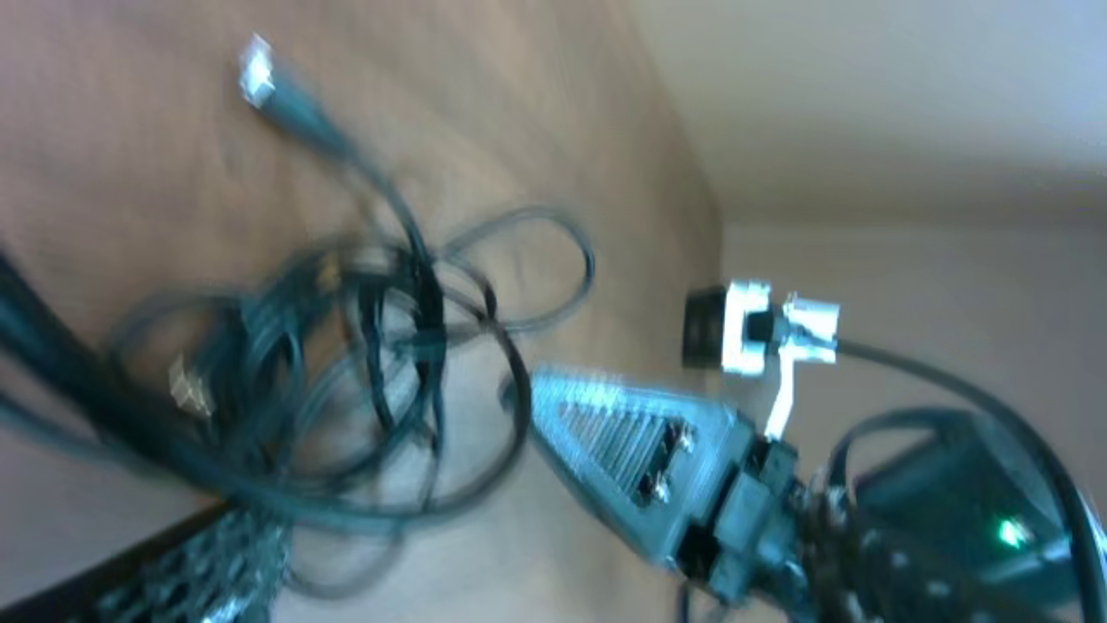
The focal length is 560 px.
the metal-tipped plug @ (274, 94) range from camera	211 mm
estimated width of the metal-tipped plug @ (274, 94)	18 mm
